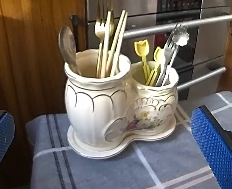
(1) Between the metal spoon at column 68, row 45 and the cream double-pot ceramic holder at column 118, row 106, how far is it (centimetres)? Reply in plain English.
Solution: Measured in 3D, the distance from the cream double-pot ceramic holder at column 118, row 106 to the metal spoon at column 68, row 45 is 9.7 cm.
(2) Report the depth value at the cream double-pot ceramic holder at column 118, row 106. In centimetres, please. Reply in plain English.
Solution: In this image, the depth of the cream double-pot ceramic holder at column 118, row 106 is roughly 27.6 cm.
(3) Estimate the camera's range to the metal spoon at column 68, row 45. In centimetres, please. Reply in plain English.
Solution: The metal spoon at column 68, row 45 appears at a camera distance of 26.1 cm.
